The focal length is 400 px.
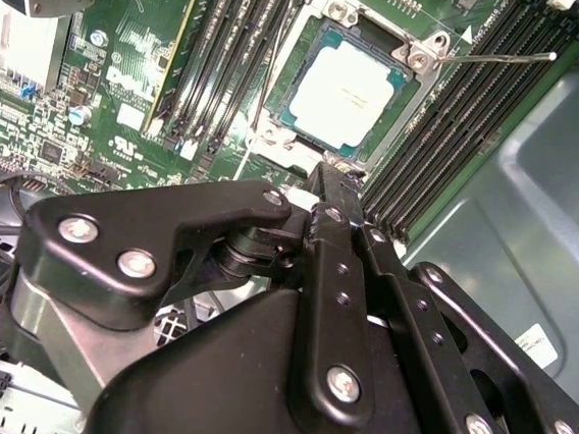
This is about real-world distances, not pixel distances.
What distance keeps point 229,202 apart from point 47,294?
1.74 inches

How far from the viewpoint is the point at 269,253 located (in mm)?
110

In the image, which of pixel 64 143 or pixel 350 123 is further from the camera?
pixel 64 143

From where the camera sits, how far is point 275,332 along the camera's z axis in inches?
2.98

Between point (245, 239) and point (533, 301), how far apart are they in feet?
0.407

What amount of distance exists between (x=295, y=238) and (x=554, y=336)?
0.107 metres

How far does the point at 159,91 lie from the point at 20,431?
237 millimetres

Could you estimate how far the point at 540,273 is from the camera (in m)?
0.160

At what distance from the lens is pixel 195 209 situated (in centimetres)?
9.0

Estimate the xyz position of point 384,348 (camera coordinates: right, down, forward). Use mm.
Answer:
(20, 28, 86)

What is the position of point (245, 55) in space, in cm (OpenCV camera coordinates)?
(-2.2, -8.1, 20.1)

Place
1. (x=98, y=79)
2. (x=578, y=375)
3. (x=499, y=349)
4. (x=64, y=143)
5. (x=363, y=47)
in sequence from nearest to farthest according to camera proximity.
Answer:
(x=499, y=349)
(x=578, y=375)
(x=363, y=47)
(x=98, y=79)
(x=64, y=143)

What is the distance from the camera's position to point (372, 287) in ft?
0.350

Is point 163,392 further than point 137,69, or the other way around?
point 137,69

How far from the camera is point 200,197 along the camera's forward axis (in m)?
0.095

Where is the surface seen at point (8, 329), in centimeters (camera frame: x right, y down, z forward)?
(-5.2, 2.1, 7.5)

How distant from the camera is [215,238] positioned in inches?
3.80

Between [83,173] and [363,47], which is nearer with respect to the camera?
[363,47]

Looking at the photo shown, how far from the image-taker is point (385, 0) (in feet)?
0.606

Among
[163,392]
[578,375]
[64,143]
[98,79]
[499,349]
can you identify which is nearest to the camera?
[163,392]

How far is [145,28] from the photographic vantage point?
0.656ft

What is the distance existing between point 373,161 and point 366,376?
17.5cm

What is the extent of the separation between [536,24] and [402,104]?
70mm
